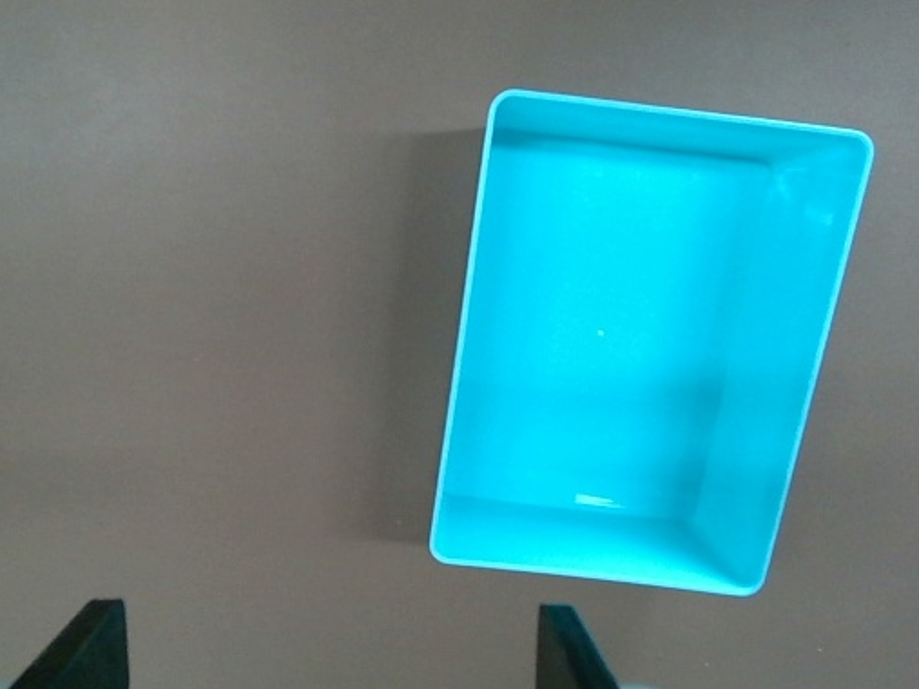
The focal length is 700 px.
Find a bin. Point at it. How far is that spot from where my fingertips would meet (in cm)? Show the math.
Where the fingertips would meet: at (338, 621), depth ≈ 16.4 cm
Bin: at (648, 372), depth ≈ 56.4 cm
Forward = object depth - fingertip depth = 56.4 - 16.4 = 40.0 cm
Right of the fingertips ≈ 22.3 cm
Down from the fingertips ≈ -5.4 cm
Distance = sqrt(forward^2 + right^2 + down^2) = sqrt(40.0^2 + 22.3^2 + (-5.4)^2) = 46.1 cm
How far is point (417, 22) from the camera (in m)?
0.511
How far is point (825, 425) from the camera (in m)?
0.568
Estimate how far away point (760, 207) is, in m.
0.533
